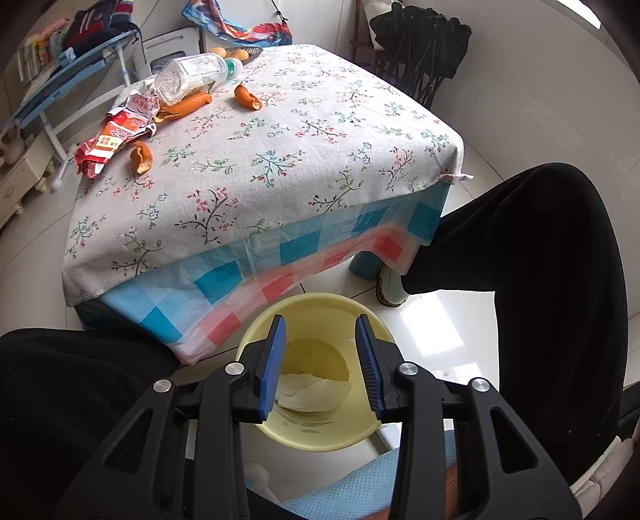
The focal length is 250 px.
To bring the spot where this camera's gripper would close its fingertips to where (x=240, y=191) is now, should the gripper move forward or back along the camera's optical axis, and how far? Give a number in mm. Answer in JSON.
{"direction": "forward", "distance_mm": 64}

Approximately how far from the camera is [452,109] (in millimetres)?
1102

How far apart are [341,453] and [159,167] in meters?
0.62

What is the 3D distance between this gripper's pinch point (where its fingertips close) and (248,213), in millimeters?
124

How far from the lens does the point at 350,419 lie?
1.135 ft

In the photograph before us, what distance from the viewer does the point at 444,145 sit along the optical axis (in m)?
0.26

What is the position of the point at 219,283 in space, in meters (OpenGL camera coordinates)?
(-0.123, -0.029, -0.290)

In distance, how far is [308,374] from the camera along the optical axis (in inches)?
18.78

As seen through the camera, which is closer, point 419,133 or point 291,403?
point 419,133

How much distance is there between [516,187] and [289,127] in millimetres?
301

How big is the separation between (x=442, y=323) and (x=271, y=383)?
0.66 meters

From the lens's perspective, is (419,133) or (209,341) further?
(209,341)

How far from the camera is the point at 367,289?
630mm

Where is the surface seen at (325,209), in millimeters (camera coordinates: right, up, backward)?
(7, 52, -250)

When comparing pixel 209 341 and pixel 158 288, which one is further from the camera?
pixel 209 341

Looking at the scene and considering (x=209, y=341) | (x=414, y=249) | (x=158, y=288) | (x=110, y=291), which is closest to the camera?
(x=110, y=291)

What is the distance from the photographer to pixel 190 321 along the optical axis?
27.9 centimetres

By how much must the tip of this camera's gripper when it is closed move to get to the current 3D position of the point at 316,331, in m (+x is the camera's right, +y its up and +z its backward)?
(-0.004, -0.107, -0.347)

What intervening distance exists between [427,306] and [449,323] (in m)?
0.09

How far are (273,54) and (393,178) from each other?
43.3cm

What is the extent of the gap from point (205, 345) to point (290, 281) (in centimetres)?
17.9

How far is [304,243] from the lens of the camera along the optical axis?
0.32m

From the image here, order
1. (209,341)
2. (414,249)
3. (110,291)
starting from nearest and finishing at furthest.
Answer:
(110,291) < (209,341) < (414,249)

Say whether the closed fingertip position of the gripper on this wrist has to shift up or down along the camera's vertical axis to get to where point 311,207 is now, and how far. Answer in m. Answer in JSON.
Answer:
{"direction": "up", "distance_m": 0.086}

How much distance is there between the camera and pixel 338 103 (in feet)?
0.93

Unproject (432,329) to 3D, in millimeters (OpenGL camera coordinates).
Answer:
(308, -188, -599)

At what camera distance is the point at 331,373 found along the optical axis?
1.611 feet
